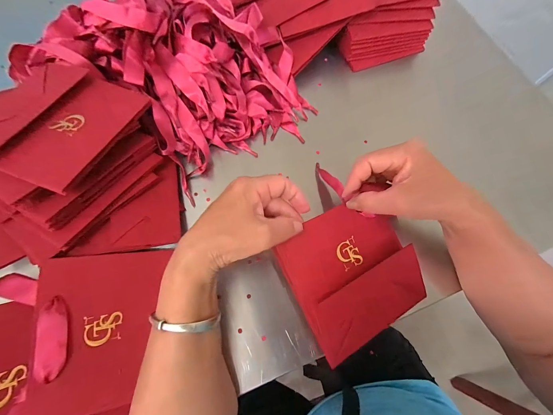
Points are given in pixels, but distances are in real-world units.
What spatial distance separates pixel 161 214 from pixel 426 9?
0.506 m

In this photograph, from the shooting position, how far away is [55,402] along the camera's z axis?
21.2 centimetres

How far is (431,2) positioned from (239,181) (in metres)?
0.439

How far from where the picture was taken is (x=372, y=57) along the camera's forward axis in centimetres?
42.8

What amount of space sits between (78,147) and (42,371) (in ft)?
0.656

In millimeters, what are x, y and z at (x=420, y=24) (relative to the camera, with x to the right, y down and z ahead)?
(236, -300, 410)

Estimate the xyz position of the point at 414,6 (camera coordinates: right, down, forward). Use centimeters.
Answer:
(21.8, -31.8, 39.6)

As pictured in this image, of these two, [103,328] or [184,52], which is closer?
[103,328]

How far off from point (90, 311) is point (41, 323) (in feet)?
0.111

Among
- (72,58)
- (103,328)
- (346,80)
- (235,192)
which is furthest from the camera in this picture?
(346,80)

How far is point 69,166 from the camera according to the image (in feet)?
0.781

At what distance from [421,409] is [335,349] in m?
0.213

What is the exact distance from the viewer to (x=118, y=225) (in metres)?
0.271

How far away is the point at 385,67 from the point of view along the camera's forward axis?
50.0 centimetres

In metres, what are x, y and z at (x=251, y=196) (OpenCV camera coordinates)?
(-0.021, -0.010, 0.217)

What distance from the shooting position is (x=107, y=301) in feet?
0.804

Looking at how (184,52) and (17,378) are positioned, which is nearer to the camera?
(17,378)

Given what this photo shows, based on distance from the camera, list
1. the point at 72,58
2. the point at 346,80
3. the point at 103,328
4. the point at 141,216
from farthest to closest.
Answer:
the point at 346,80 → the point at 72,58 → the point at 141,216 → the point at 103,328

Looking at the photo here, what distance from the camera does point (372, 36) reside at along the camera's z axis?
40.9 cm

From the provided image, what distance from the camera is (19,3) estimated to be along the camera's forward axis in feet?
2.861

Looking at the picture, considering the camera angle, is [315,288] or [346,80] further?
[346,80]

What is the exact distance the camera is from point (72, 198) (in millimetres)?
238

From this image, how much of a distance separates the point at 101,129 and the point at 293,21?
1.028 ft
